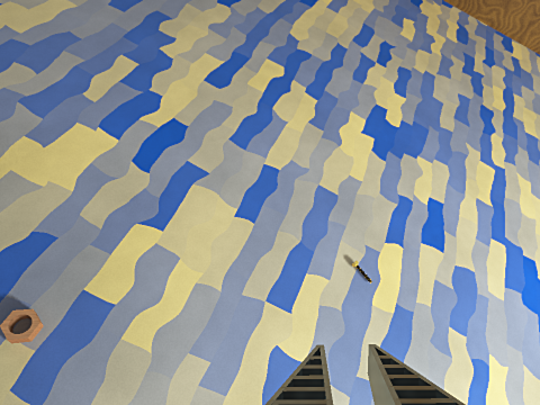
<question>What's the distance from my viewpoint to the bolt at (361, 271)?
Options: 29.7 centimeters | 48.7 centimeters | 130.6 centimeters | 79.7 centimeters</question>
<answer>29.7 centimeters</answer>
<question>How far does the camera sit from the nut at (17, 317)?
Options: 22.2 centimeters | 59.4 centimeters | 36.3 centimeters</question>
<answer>22.2 centimeters</answer>
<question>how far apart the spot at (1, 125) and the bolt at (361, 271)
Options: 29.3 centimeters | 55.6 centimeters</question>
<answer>29.3 centimeters</answer>
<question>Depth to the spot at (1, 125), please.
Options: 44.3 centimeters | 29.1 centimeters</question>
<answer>29.1 centimeters</answer>
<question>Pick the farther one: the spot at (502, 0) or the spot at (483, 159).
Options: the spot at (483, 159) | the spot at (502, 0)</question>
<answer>the spot at (502, 0)</answer>
